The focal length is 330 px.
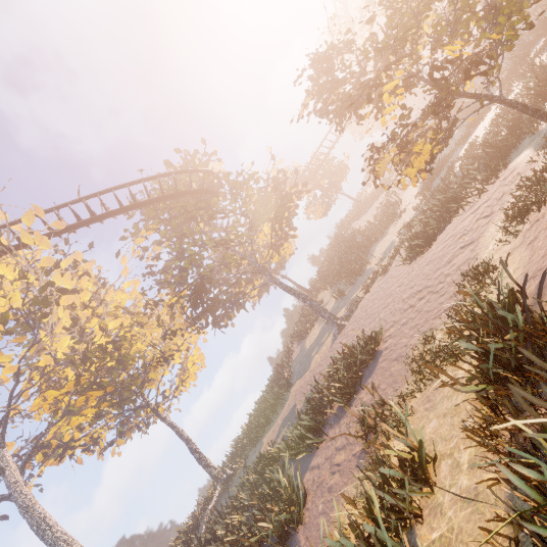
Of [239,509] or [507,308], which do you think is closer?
[507,308]

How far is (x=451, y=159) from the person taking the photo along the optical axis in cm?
2308

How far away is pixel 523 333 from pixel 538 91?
1448 centimetres

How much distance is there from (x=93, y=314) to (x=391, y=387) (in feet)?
80.2

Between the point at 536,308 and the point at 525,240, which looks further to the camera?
the point at 525,240

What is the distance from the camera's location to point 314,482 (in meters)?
10.2

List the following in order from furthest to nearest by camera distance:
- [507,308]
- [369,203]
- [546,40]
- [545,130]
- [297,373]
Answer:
[369,203], [297,373], [546,40], [545,130], [507,308]

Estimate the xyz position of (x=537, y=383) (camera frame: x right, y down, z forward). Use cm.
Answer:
(346, 143, 449)

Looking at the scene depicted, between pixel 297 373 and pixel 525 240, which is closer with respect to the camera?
pixel 525 240

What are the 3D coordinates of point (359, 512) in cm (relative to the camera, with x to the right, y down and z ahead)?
(145, 404, 576)

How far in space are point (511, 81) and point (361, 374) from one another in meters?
21.3

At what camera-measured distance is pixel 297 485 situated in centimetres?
1148

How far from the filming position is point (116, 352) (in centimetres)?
2507

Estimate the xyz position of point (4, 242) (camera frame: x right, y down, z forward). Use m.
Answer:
(-22.69, -2.66, 26.59)

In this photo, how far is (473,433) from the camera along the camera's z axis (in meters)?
4.83

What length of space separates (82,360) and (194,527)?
14.7 meters

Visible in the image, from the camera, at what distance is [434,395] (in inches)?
312

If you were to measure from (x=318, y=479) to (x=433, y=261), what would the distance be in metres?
9.11

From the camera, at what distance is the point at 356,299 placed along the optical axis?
81.6ft

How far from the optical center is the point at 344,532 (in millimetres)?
7451

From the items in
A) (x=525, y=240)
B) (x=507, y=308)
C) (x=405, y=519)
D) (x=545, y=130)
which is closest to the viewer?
(x=405, y=519)

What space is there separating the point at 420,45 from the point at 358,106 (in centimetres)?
252

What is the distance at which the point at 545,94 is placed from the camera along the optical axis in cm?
1334
